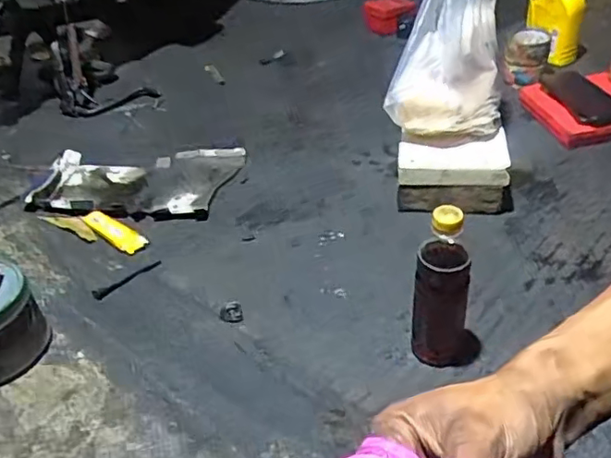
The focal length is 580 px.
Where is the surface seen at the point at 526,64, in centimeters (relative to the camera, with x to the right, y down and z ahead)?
(40.2, -30.1, 104.2)

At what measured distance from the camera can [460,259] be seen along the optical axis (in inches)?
21.89

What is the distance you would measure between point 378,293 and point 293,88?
60.9cm

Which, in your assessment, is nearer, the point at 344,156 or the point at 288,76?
the point at 344,156

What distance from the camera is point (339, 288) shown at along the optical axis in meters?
0.745

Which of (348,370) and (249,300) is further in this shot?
(249,300)

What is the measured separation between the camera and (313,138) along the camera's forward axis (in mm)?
1021

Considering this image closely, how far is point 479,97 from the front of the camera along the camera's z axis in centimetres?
79.8

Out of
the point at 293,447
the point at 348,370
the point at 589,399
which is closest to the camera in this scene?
the point at 589,399

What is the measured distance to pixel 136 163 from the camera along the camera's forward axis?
1.018 meters

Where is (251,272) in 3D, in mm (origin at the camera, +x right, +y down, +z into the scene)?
(-72, 59, 786)

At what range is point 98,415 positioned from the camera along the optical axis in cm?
58.0

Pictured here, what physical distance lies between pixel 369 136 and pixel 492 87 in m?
0.250

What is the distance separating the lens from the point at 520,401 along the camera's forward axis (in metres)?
0.273

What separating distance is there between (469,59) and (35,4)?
0.823 meters

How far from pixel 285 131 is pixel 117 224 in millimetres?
350

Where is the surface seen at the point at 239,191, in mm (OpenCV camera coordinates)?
(-105, -60, 944)

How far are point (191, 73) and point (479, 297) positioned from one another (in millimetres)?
859

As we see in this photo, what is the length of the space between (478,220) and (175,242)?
0.435 m

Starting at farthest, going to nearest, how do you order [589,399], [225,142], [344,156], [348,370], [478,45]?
[225,142] → [344,156] → [478,45] → [348,370] → [589,399]

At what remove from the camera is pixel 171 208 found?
2.974 feet

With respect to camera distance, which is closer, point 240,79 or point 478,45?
point 478,45

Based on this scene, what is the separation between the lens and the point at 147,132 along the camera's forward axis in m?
1.175
